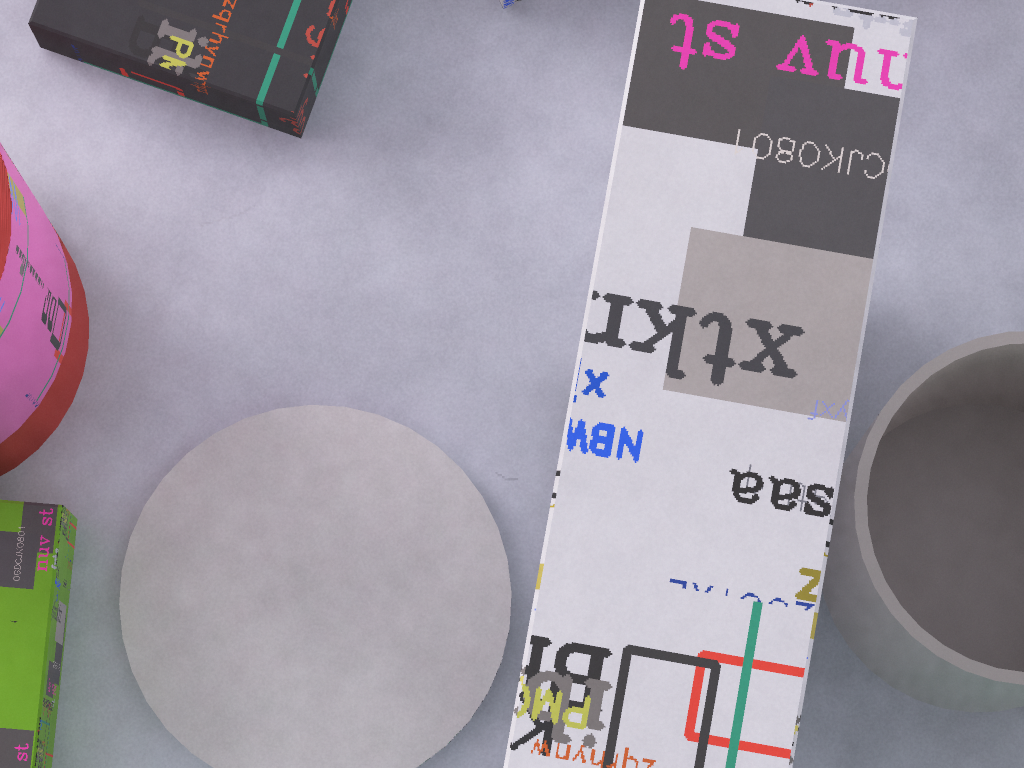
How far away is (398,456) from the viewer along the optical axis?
3.155 ft

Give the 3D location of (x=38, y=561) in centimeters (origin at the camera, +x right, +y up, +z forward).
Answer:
(-12.0, -4.5, 92.8)

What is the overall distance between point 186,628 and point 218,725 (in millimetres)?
27

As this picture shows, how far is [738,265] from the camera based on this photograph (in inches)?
27.50

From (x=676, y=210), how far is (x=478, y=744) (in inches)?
11.31

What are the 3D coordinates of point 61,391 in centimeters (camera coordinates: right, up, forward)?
(-11.7, -0.2, 94.5)

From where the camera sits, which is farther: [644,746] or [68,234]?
[68,234]

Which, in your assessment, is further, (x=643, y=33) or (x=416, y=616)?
(x=416, y=616)

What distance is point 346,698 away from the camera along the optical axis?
3.123ft

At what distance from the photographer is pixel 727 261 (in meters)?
0.699

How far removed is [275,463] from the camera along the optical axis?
961 millimetres

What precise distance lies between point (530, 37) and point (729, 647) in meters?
0.330

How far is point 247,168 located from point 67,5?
6.5cm

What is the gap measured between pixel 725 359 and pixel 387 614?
10.92 inches

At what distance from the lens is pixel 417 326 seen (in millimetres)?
971

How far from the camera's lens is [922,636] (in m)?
0.855

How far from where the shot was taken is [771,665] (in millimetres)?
687

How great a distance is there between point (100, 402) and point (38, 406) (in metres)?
0.041

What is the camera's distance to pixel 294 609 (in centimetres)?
95.5

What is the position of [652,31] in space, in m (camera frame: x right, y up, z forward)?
(0.027, 0.068, 0.705)
